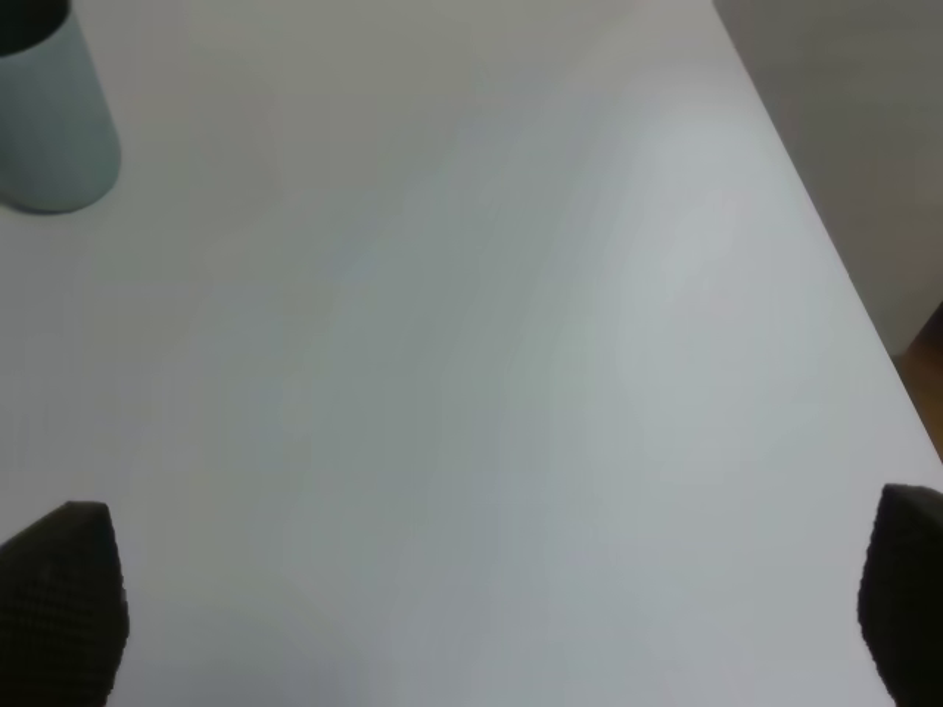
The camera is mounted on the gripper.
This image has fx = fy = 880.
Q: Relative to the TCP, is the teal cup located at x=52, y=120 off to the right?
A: no
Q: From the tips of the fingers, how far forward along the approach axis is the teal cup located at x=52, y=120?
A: 31.7 cm
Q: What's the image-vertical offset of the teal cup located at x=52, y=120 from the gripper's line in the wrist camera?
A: up by 1.9 cm
